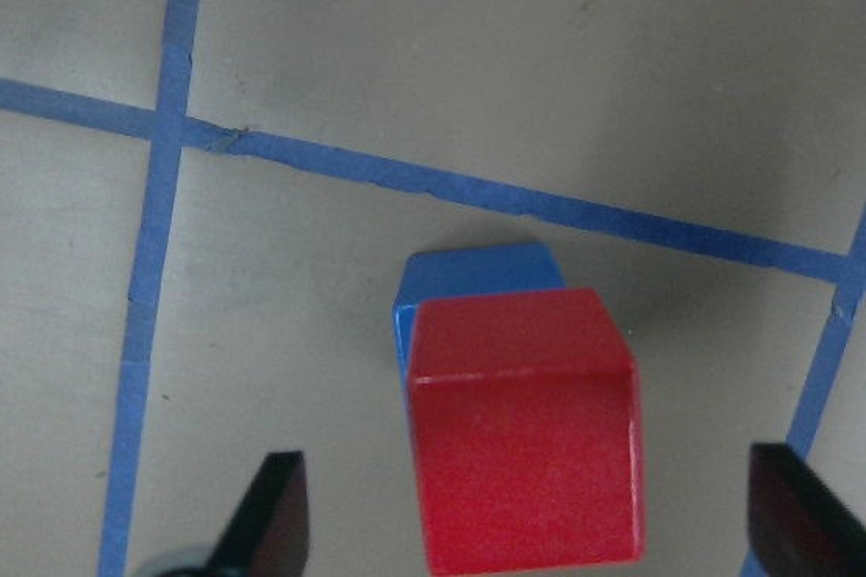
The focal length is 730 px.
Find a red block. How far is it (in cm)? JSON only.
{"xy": [522, 382], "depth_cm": 15.1}
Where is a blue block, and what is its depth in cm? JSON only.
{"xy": [516, 268], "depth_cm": 22.2}
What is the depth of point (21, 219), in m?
0.243
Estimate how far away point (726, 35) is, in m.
0.233
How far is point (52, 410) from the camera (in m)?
0.257
